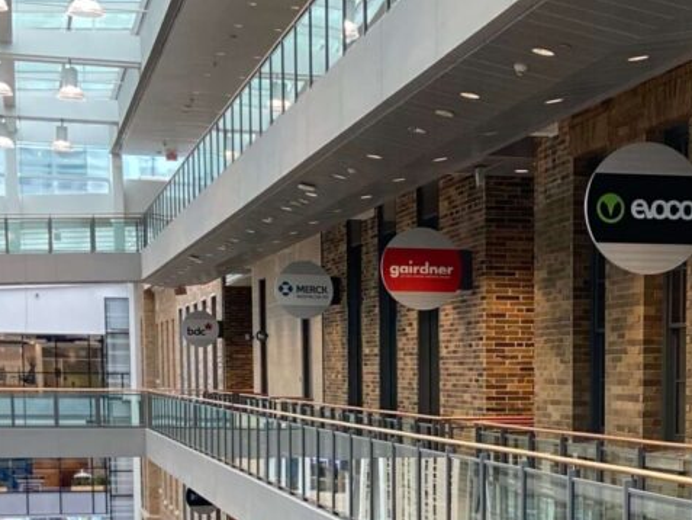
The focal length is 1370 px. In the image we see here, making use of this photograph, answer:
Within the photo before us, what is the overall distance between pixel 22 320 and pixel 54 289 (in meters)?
1.47

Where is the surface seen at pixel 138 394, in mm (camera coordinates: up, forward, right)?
(-2772, 29603, -4170)

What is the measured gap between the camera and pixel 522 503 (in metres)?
8.02

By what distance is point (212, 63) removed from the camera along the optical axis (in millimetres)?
24021

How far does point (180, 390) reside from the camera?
3986 centimetres

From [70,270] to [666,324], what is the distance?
2273 centimetres

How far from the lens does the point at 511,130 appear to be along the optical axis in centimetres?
1162

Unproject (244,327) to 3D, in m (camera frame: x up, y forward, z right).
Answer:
(-1.65, 34.49, -2.38)

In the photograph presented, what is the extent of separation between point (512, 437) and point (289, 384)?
17.7 metres

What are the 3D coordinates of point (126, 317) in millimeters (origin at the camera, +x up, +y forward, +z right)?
(-1978, 49525, -7361)

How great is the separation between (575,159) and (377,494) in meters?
4.39

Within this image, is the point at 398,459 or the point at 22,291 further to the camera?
the point at 22,291

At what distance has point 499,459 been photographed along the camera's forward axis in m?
8.66

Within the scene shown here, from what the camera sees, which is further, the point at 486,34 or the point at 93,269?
the point at 93,269

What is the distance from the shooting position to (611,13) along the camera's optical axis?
24.7 ft

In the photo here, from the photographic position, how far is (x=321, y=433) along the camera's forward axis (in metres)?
13.5

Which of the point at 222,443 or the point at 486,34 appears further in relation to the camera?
the point at 222,443

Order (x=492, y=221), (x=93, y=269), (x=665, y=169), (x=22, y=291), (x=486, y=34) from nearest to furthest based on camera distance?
1. (x=486, y=34)
2. (x=665, y=169)
3. (x=492, y=221)
4. (x=93, y=269)
5. (x=22, y=291)

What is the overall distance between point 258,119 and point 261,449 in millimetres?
4118

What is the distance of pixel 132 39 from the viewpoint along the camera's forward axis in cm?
2690

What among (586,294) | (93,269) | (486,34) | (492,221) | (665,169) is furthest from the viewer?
(93,269)

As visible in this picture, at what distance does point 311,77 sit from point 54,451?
1670 cm

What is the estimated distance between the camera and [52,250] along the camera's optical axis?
3306 centimetres
